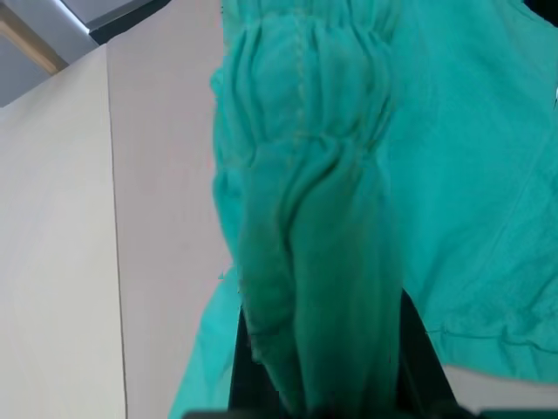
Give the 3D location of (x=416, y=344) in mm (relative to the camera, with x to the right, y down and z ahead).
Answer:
(29, 27, 69)

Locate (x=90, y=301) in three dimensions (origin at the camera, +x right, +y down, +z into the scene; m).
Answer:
(-0.156, 0.075, 0.283)

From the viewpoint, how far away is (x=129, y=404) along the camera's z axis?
0.228 m

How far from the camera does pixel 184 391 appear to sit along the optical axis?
209 mm

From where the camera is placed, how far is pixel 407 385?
0.208 ft

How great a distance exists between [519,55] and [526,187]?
84 mm

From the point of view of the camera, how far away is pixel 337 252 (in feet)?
0.236

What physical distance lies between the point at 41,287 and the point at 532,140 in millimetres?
396

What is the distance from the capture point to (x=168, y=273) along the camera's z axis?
0.874 ft

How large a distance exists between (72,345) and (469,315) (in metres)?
0.284

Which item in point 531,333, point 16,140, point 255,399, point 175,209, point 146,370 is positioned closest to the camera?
point 255,399

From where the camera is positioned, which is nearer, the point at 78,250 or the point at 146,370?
the point at 146,370

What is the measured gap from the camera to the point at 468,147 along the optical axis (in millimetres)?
186

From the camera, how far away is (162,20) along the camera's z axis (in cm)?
47.0

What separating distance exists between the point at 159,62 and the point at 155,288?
0.295 meters

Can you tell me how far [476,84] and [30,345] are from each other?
0.387m

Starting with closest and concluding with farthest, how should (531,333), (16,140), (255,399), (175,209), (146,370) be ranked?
1. (255,399)
2. (531,333)
3. (146,370)
4. (175,209)
5. (16,140)

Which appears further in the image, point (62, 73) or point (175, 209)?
point (62, 73)

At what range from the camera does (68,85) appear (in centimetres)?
48.2

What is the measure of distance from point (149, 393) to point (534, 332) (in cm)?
22.5

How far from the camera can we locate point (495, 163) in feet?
0.590

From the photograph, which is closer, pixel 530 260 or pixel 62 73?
pixel 530 260

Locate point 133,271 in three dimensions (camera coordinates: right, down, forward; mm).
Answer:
(-118, 49, 281)
